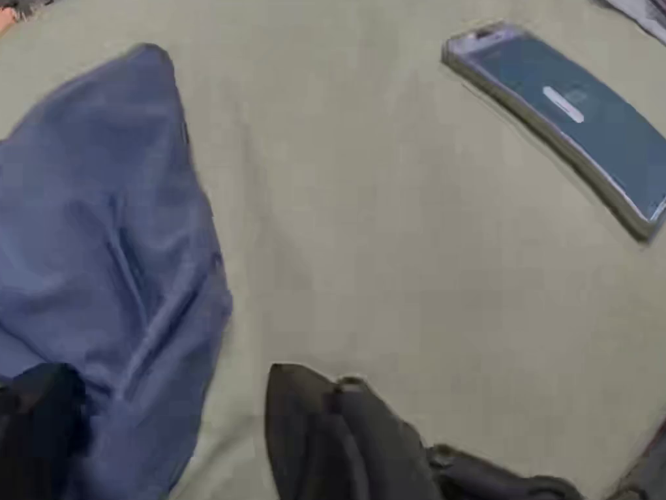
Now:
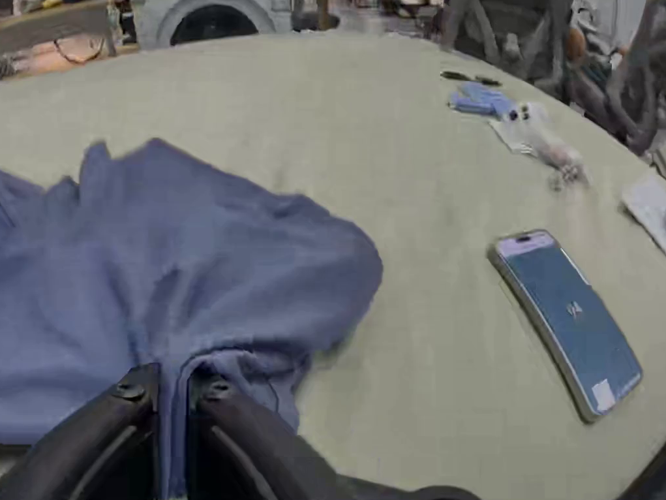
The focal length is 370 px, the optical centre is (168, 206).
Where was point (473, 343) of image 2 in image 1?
[456, 170]
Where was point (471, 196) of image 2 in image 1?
[411, 15]
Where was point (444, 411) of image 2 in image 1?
[439, 270]
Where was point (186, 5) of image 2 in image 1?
out of view
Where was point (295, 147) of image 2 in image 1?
[198, 25]
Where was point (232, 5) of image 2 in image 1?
out of view
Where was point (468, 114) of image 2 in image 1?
out of view
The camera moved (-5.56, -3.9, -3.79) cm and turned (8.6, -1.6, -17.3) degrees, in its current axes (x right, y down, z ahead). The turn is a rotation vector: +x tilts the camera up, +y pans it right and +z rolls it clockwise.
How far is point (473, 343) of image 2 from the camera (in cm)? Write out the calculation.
In image 1: (456, 170)
Lens distortion: too large to triangulate
Estimated depth ~ 15.6 cm
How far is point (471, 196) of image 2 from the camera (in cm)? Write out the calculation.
In image 1: (411, 15)
Lens distortion: too large to triangulate
Estimated depth ~ 25.8 cm
